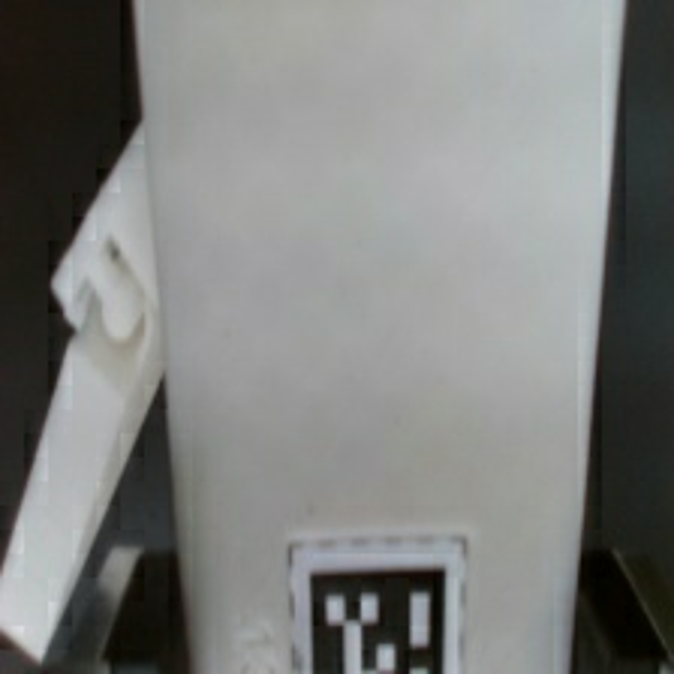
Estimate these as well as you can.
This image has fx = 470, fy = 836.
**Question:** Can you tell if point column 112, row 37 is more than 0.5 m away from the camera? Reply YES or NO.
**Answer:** NO.

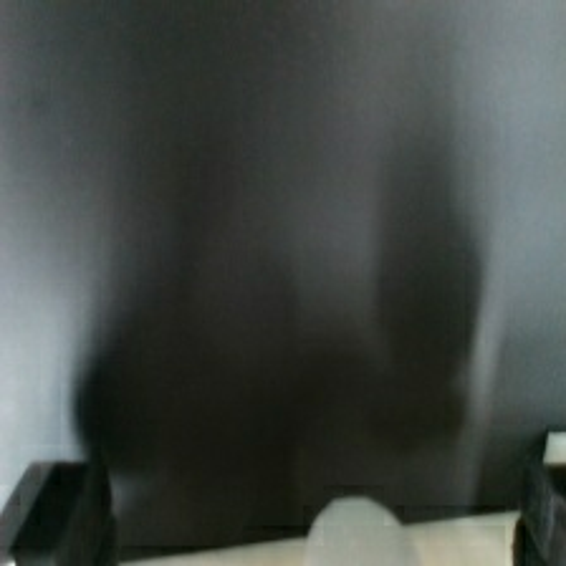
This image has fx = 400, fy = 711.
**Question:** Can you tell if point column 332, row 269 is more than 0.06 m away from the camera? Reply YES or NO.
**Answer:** YES.

